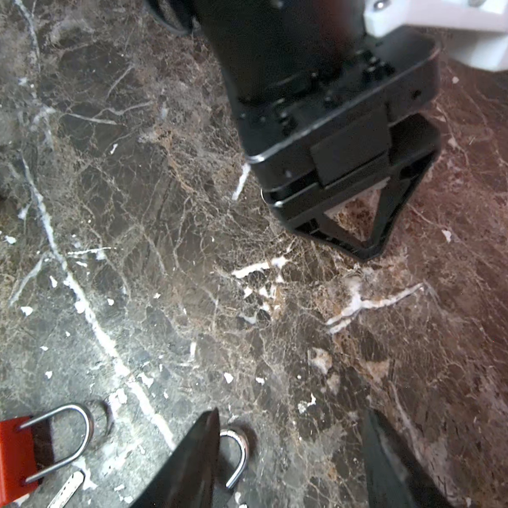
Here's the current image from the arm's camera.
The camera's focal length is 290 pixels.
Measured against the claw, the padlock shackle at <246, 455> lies left.
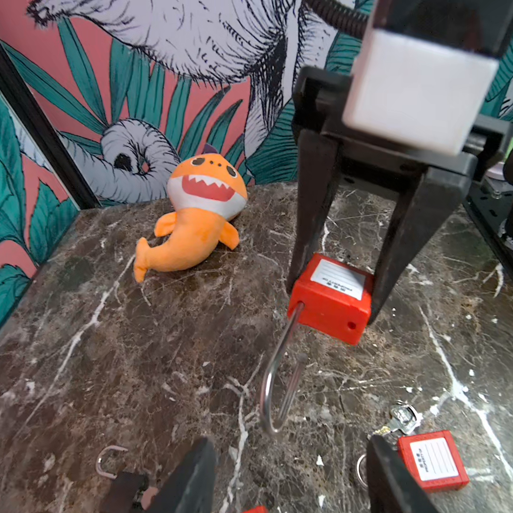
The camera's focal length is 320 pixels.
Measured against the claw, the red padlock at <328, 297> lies right.
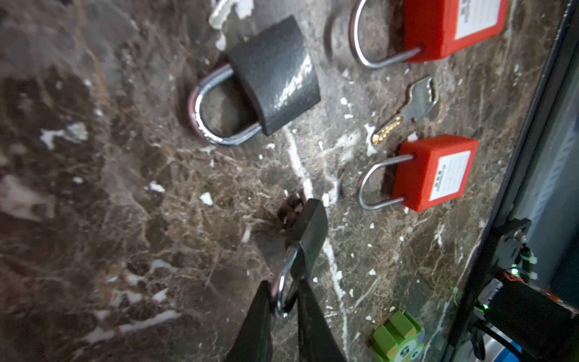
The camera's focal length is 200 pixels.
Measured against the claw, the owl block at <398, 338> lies right.
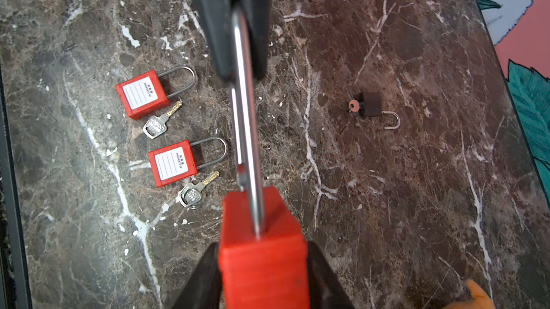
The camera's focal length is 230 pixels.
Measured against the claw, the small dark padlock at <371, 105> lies right.
